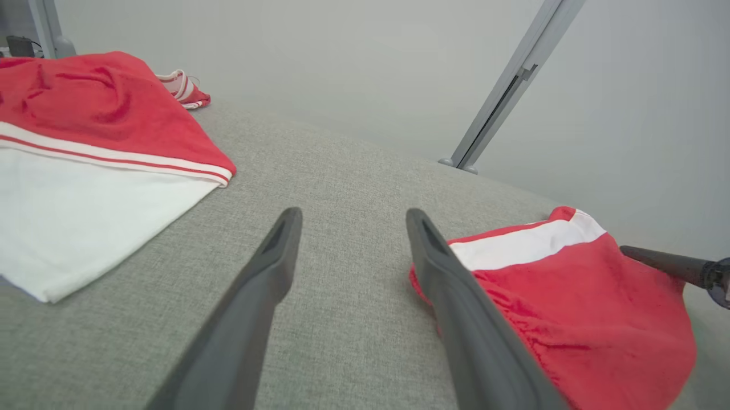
* **the garment at (x=570, y=301) depth estimate:** 22 cm
* **spatial distance the garment at (x=570, y=301) to pixel (x=217, y=240):** 28 cm
* **range pixel (x=410, y=335) to pixel (x=321, y=253):** 8 cm
